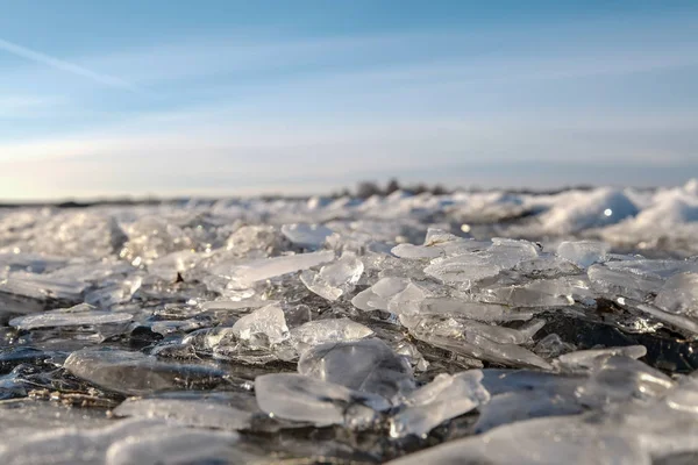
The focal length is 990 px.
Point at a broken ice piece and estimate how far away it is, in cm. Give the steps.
Pixel: (137, 372)
Edge pixels: (63, 364), (225, 381)
Apparent span = √((225 − 63)² + (381 − 364)²) = 163 px
True span ≈ 12.0 cm
Distance from the camera = focal length × true span / apparent span = 990 × 12.0 / 163 = 72.9 cm
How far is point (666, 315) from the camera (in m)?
0.715
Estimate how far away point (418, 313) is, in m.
0.763
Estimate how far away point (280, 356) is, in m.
0.760
